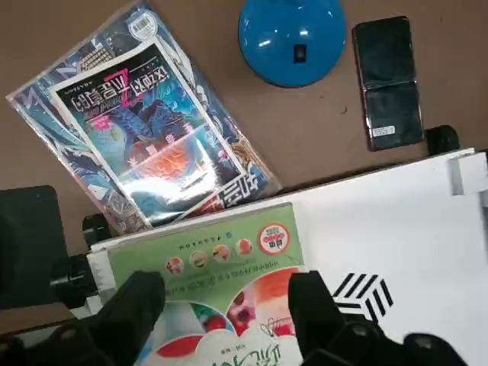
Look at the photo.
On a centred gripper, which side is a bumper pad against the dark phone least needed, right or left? left
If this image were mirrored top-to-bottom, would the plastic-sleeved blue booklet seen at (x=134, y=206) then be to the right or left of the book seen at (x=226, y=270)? left
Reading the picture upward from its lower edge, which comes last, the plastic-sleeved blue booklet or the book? the plastic-sleeved blue booklet
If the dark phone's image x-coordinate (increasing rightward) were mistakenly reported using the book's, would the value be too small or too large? too small
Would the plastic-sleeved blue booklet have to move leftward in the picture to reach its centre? no
